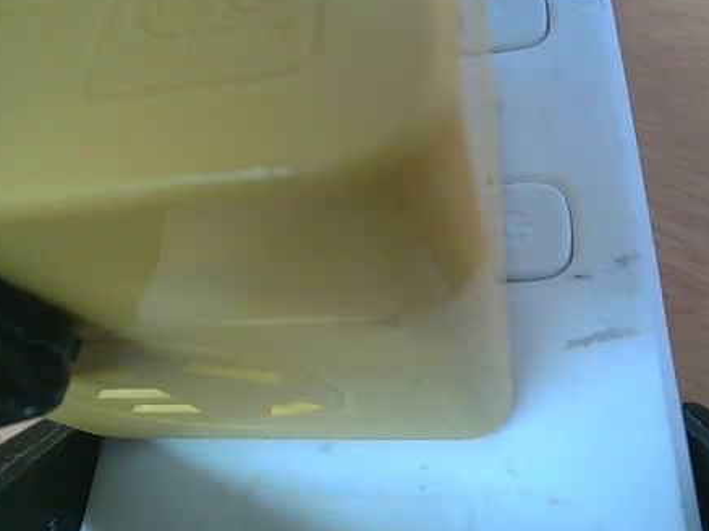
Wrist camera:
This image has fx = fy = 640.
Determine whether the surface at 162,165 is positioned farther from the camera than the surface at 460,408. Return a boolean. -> False
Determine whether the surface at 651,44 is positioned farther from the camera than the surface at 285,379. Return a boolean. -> True
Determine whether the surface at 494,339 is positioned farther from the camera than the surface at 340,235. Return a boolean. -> True
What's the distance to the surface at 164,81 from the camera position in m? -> 0.038 m.
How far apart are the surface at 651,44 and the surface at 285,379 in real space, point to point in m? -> 0.116 m.
